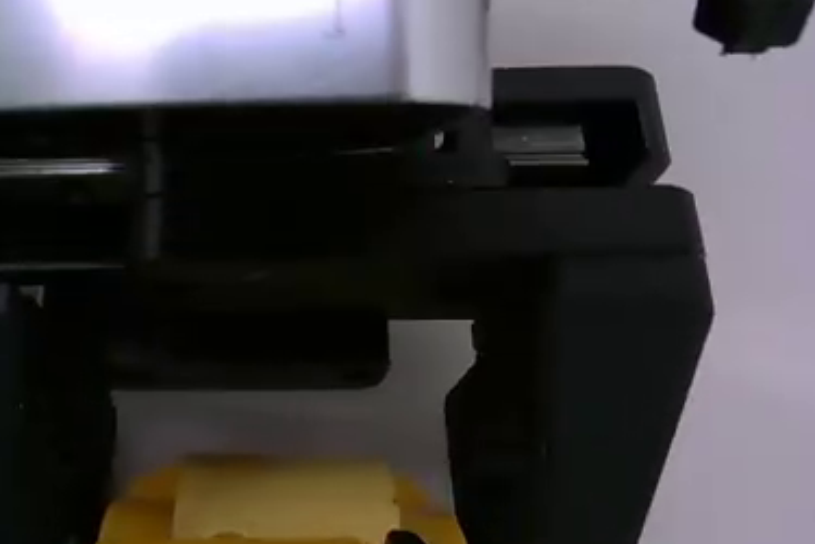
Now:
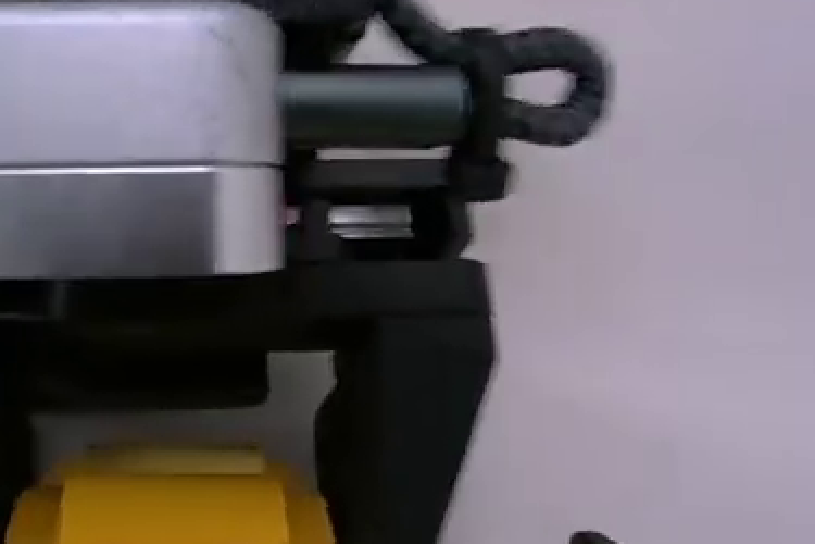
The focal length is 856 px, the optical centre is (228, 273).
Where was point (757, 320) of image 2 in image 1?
out of view
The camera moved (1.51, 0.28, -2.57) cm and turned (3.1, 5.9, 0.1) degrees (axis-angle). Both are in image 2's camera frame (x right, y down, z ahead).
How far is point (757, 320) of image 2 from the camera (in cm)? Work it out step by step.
Same point in image 1: out of view, so can't triangulate
Estimated depth ≈ 23.4 cm
